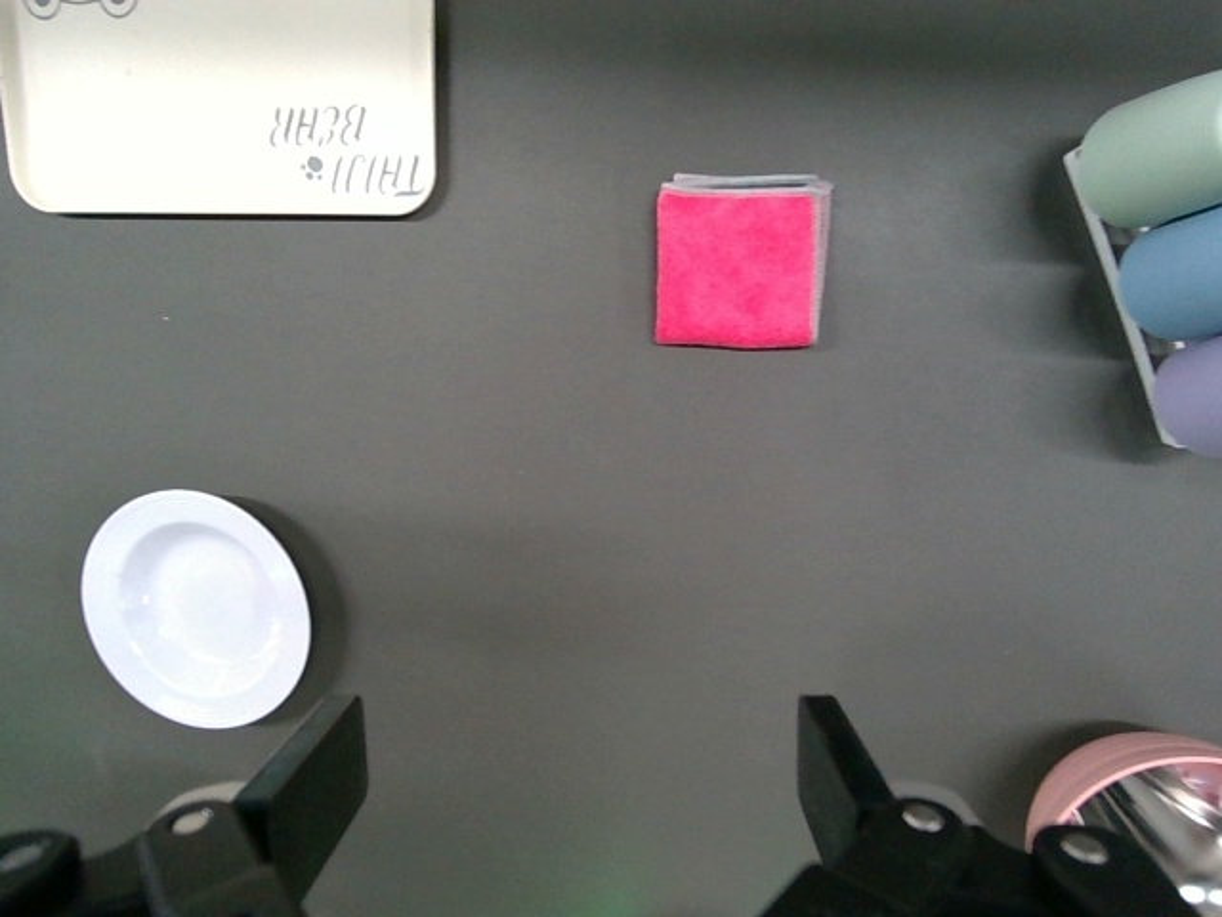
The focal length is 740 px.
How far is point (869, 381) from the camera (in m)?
0.554
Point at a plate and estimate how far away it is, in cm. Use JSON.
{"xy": [193, 597], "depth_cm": 67.5}
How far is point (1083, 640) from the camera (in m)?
0.561
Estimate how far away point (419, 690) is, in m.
0.661
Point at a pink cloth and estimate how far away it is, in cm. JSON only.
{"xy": [739, 239], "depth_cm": 53.7}
